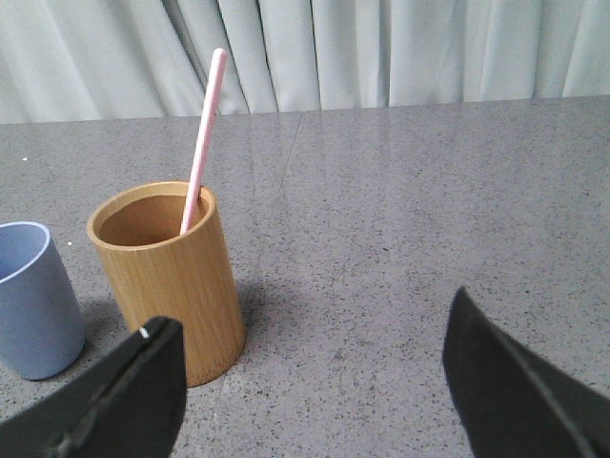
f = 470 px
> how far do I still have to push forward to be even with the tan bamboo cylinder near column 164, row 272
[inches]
I'd say 6 inches.
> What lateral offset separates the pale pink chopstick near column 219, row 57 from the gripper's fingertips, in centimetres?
About 6 centimetres left.
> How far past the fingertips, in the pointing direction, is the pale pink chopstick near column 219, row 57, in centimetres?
Looks like 23 centimetres.
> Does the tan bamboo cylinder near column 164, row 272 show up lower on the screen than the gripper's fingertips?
No.
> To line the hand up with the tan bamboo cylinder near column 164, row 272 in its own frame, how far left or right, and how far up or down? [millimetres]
Go 88 millimetres left and 60 millimetres down.
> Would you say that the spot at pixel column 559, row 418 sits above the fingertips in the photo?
No.
